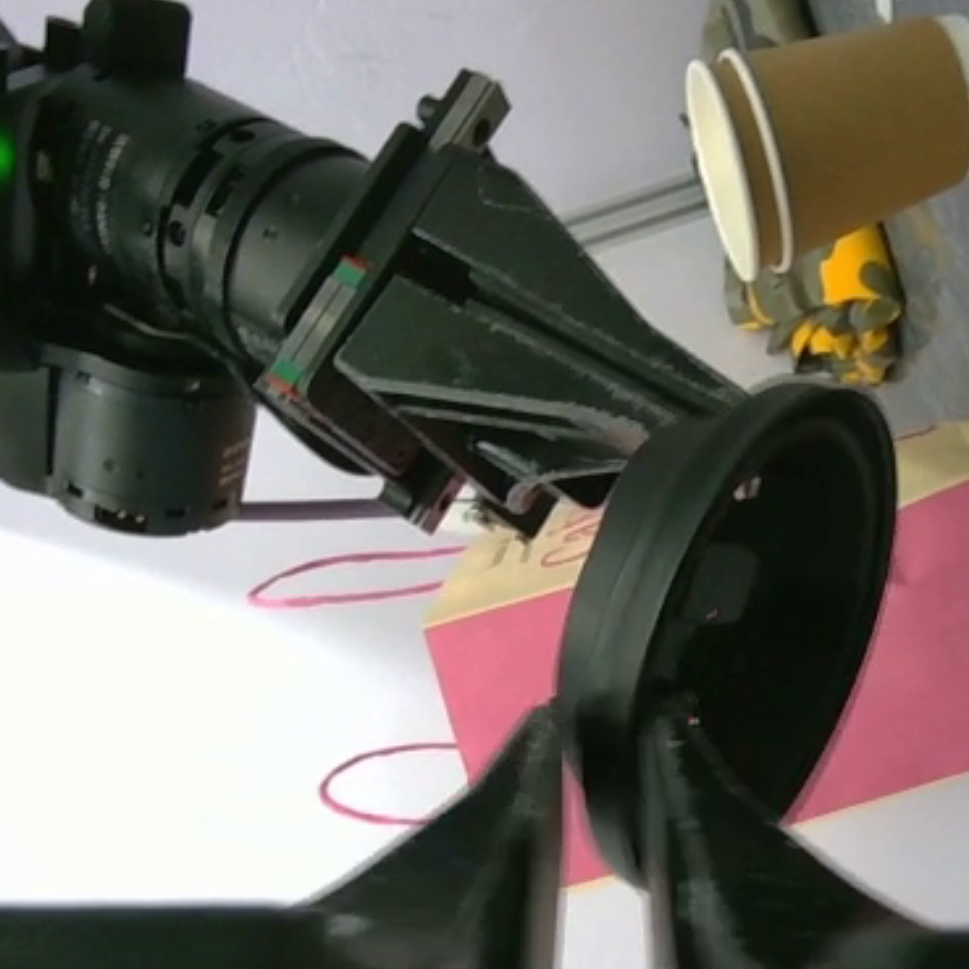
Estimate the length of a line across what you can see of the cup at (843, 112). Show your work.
Real span ≈ 7.0 cm
Edge pixels: (829, 34), (864, 223)
Span in pixels = √((864 − 829)² + (223 − 34)²) = 192 px
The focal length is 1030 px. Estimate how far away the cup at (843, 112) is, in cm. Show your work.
Distance = focal length × real span ÷ span in pixels = 1030 × 7.0 ÷ 192 = 37.6 cm
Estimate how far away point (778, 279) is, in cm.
75.0
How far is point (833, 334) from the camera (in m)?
0.66
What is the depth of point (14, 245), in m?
0.26
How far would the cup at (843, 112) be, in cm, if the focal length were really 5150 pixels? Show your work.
Distance = focal length × real span ÷ span in pixels = 5150 × 7.0 ÷ 192 = 187.8 cm
